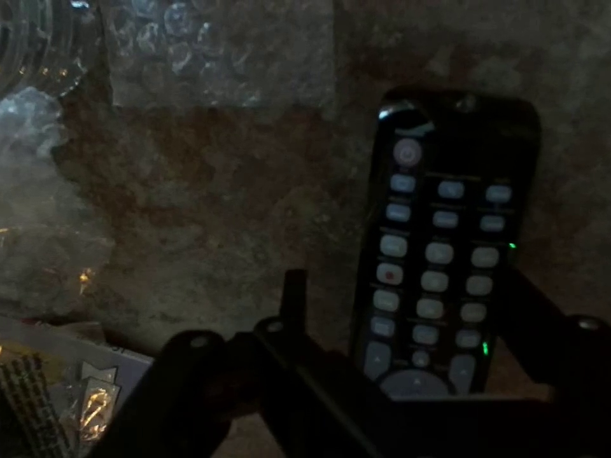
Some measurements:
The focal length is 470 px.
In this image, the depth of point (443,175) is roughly 13.6 cm.
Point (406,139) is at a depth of 13.7 cm.
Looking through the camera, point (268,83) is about 16.0 cm away.
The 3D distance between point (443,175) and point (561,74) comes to 5.4 cm.
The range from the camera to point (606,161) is 15.2 cm.
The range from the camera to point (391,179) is 14.0 cm.
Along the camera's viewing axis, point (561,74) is 14.6 cm out.
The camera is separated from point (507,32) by 14.5 cm.
